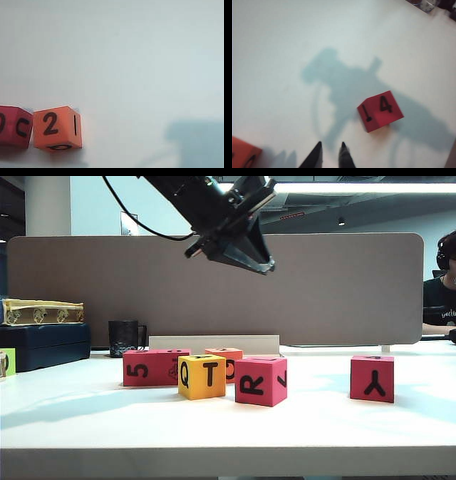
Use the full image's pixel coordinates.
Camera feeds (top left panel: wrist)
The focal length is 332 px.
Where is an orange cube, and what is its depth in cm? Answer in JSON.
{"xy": [57, 129], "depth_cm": 45.4}
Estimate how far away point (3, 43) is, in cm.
57.3
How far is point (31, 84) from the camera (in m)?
0.539
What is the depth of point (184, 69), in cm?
50.6
